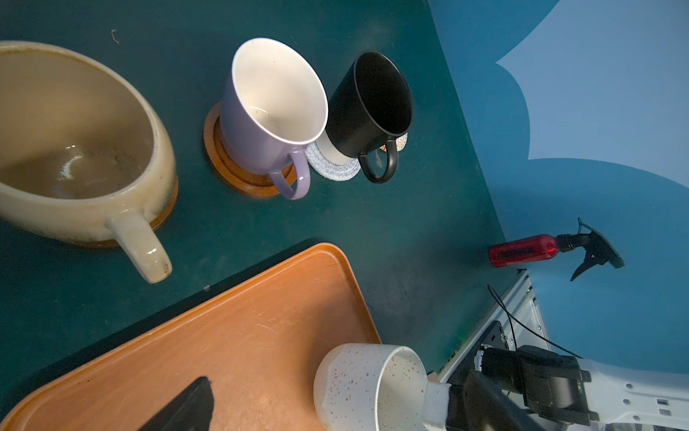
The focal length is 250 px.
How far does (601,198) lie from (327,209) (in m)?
0.544

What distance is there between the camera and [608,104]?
47.2 centimetres

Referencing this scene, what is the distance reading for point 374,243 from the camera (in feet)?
1.203

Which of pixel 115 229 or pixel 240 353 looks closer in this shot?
pixel 115 229

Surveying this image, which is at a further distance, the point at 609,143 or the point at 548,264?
the point at 548,264

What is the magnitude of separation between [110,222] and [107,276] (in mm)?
88

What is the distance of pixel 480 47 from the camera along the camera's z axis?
0.591 meters

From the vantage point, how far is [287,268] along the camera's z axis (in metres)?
0.279

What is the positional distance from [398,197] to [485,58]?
1.319 ft

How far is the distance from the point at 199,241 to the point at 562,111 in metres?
0.661

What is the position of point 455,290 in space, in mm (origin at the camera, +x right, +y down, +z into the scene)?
(202, 130, 456)

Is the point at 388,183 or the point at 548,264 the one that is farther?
the point at 548,264

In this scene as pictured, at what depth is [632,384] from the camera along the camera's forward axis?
29.7 centimetres

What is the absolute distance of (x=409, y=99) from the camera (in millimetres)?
306

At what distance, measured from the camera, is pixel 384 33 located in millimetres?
488

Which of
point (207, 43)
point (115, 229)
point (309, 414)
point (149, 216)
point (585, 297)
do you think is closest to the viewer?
point (115, 229)

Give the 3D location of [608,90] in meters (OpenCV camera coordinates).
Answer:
(0.458, -0.201, 0.470)

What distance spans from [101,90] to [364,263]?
0.293 metres

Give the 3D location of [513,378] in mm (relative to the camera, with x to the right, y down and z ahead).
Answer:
(263, 237, 376)

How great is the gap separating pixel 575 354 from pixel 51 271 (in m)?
0.926

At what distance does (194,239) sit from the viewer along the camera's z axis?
23.6 centimetres

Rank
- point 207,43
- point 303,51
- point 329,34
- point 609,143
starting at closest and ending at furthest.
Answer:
point 207,43 < point 303,51 < point 329,34 < point 609,143

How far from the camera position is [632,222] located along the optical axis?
480mm
